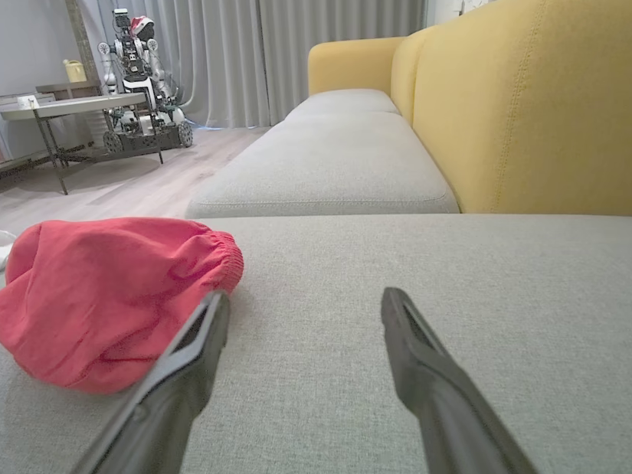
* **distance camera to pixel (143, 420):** 6.6 cm.
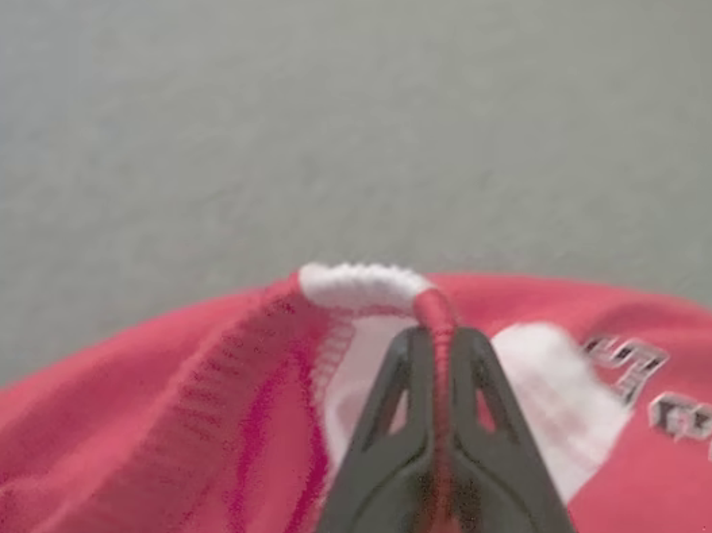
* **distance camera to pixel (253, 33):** 29.4 cm.
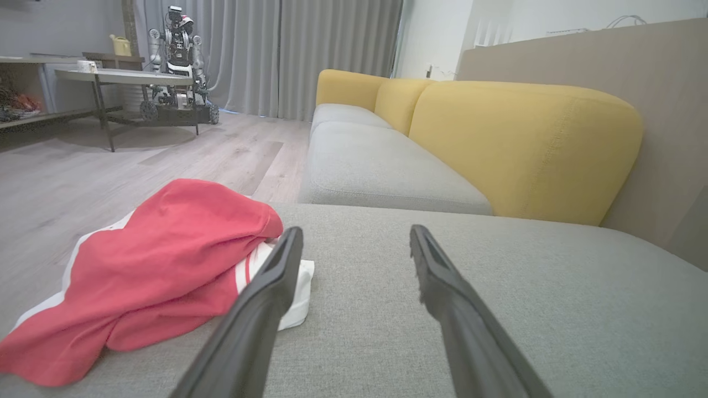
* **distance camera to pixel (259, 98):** 329.0 cm.
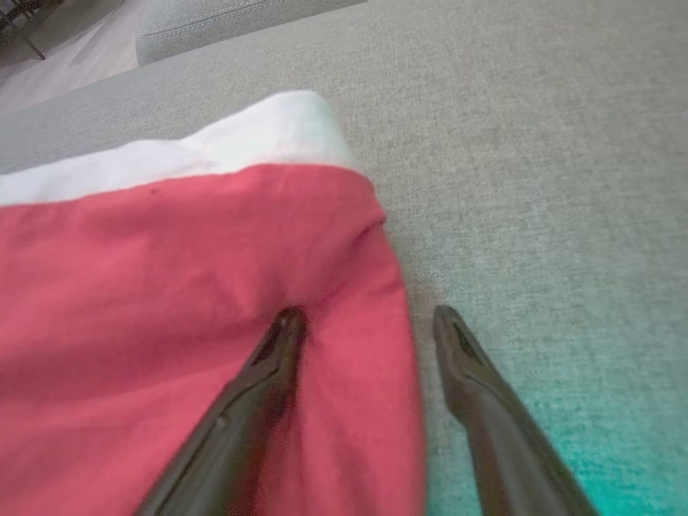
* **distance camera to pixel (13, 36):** 186.3 cm.
